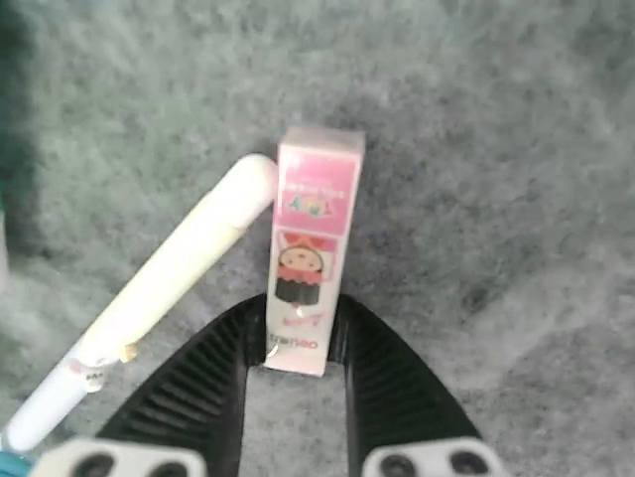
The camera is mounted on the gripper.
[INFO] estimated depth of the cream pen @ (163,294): 4.3 inches.
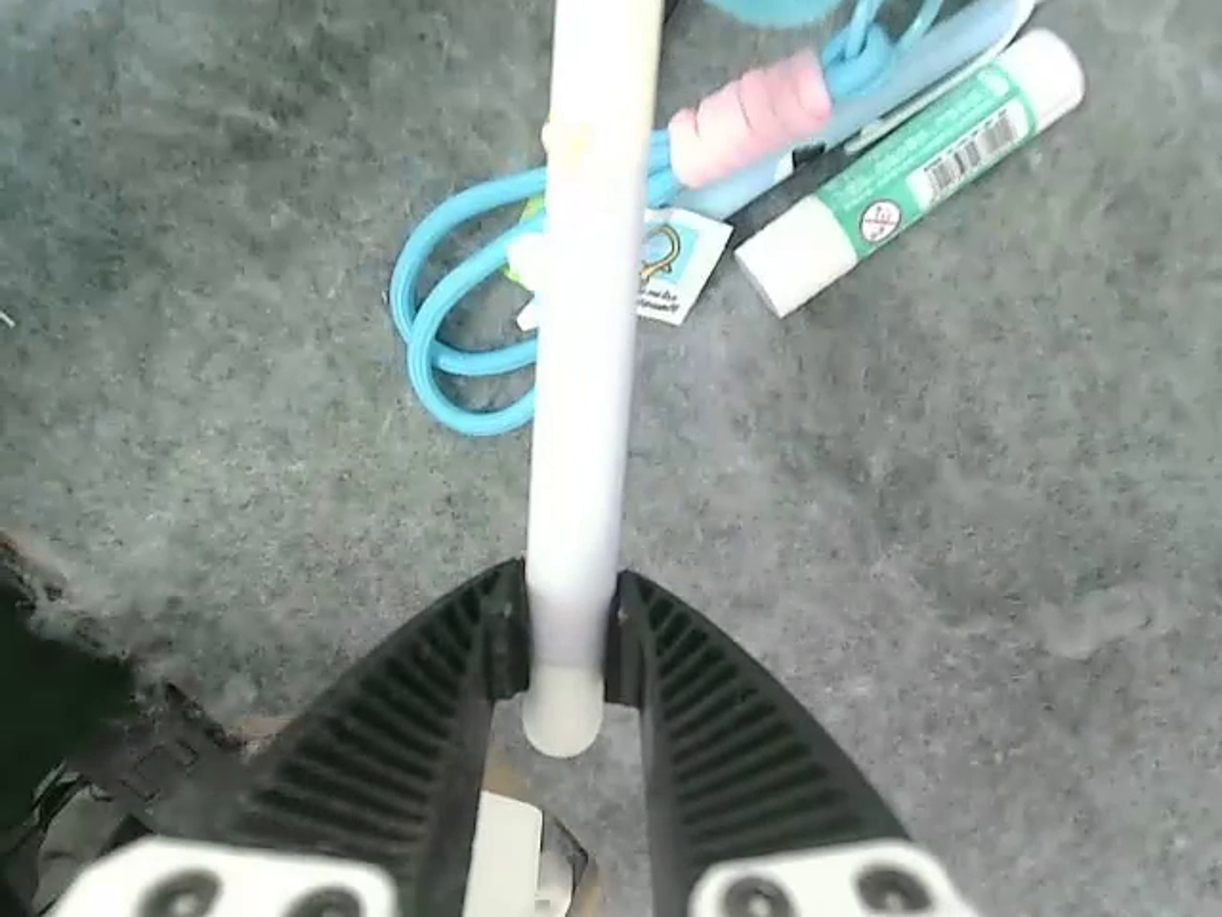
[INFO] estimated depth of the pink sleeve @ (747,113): 6.4 inches.
